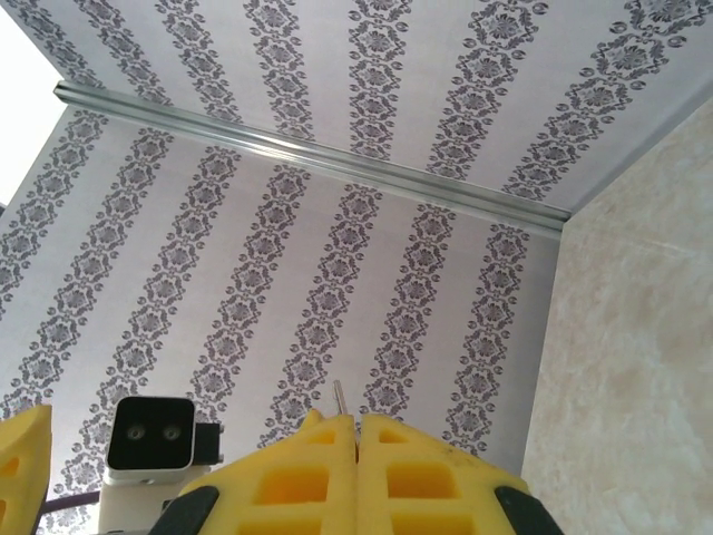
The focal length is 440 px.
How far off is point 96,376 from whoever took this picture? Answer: Somewhere near 69.1 centimetres.
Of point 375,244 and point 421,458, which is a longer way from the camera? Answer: That's point 375,244.
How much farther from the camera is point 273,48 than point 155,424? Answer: Estimated 35.0 centimetres.
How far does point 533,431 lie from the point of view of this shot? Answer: Its depth is about 60.0 centimetres.
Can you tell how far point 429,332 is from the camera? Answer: Point 429,332 sits about 71.7 centimetres away.
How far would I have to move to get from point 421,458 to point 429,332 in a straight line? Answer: Around 65.7 centimetres, point to point.
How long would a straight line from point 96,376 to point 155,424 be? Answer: Approximately 54.9 centimetres.
